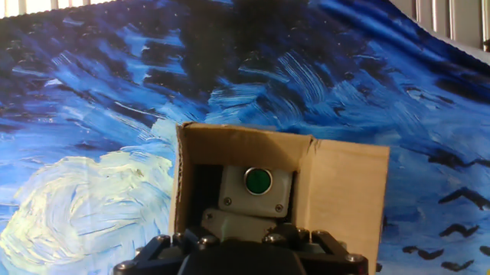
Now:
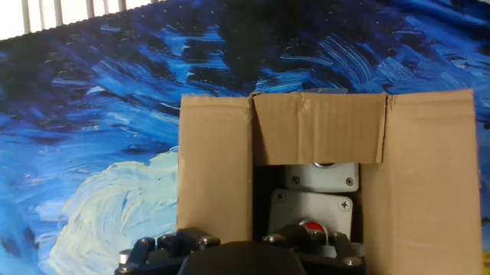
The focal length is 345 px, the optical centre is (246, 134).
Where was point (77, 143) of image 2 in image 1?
[32, 134]
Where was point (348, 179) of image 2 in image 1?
[278, 206]
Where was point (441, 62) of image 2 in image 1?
[397, 91]
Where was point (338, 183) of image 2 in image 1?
[268, 209]
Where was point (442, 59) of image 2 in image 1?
[398, 89]
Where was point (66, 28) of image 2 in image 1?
[28, 17]
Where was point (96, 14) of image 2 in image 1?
[59, 5]
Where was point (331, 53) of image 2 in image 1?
[289, 70]
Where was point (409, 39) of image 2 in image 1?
[369, 64]
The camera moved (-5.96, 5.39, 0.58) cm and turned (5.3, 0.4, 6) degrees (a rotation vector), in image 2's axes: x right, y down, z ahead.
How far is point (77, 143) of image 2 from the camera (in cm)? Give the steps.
In image 1: (32, 134)
Lens distortion: small
Corrected for the turn = (32, 134) rotated by (-5.3, -0.4, -6) degrees = (30, 189)
Shift in x = 30 - 77 = -47 px
Pixels from centre = 30 - 246 = -216 px
Depth = (focal length * move right - pixels from centre * move ahead) / shift = (345 * (-5.96) - (-216) * 0.58) / (-47) = (-2056.2 - (-125.28)) / (-47) = -1930.92 / (-47) = 41.1 cm
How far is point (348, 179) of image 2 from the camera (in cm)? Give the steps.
In image 1: (278, 206)
Lens distortion: small
Corrected for the turn = (278, 206) rotated by (-5.3, -0.4, -6) degrees = (286, 236)
Shift in x = 286 - 348 = -62 px
Pixels from centre = 286 - 246 = 40 px
Depth = (focal length * move right - pixels from centre * move ahead) / shift = (345 * (-5.96) - 40 * 0.58) / (-62) = (-2056.2 - 23.2) / (-62) = -2079.4 / (-62) = 33.5 cm
